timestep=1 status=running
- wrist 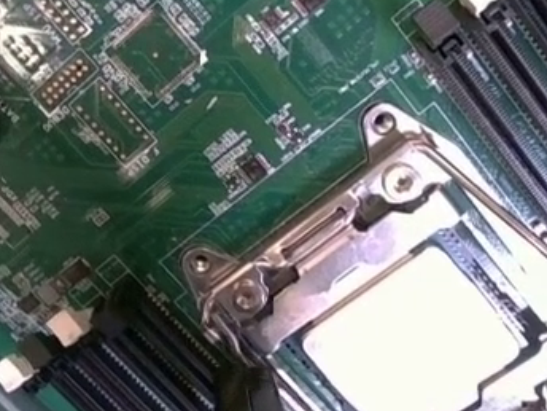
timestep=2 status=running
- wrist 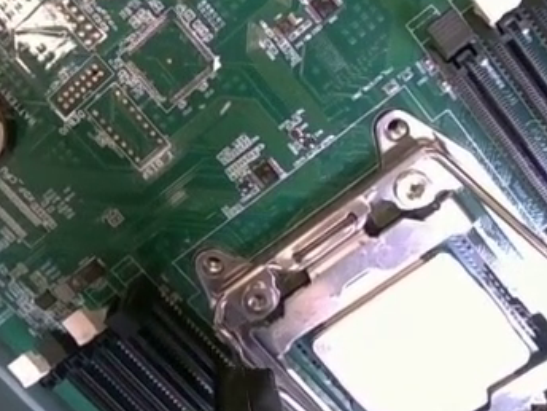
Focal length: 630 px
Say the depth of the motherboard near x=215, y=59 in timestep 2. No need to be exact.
6 in
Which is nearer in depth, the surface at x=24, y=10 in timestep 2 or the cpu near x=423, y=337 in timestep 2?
the surface at x=24, y=10 in timestep 2
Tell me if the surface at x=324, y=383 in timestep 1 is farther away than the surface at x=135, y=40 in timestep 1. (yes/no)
yes
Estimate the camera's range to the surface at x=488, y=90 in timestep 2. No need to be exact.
6 in
